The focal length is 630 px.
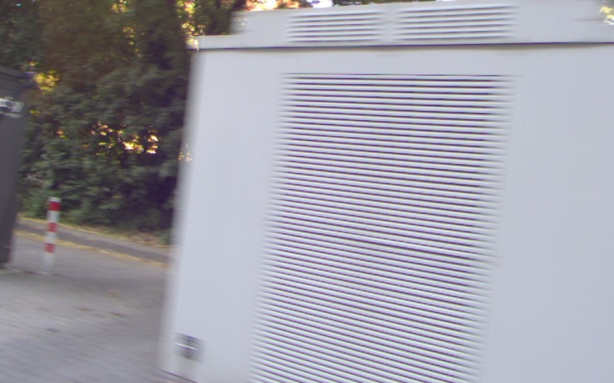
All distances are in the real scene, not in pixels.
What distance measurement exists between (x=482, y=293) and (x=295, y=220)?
48.2 inches

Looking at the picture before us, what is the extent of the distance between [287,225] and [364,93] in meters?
0.92

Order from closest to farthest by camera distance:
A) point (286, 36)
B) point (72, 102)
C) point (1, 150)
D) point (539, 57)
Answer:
point (539, 57) < point (286, 36) < point (1, 150) < point (72, 102)

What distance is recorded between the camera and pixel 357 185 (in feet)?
12.4

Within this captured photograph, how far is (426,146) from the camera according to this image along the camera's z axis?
11.6ft

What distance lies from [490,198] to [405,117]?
64 cm

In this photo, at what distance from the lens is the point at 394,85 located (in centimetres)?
364

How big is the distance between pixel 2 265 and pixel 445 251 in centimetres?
602

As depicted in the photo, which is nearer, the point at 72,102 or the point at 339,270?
the point at 339,270

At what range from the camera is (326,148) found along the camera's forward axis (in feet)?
12.7

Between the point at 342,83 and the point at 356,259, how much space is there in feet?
3.36

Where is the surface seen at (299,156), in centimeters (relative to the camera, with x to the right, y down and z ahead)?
(-5, -21, 397)

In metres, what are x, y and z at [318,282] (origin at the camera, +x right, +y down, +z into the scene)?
(0.07, 0.53, 3.83)

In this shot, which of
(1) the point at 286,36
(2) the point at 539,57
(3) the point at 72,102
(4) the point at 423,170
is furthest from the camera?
(3) the point at 72,102

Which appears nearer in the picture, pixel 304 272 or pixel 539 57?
pixel 539 57

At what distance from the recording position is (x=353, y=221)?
3.74m

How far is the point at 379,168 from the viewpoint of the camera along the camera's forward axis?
3.68 metres

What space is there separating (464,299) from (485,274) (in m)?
0.17

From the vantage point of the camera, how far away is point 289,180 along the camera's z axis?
13.2ft

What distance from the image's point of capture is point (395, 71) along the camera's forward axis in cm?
367

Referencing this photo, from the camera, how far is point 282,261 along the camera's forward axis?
3987 millimetres

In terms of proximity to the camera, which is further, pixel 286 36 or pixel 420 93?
pixel 286 36

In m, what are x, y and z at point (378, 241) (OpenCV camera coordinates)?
(0.41, 0.28, 3.65)
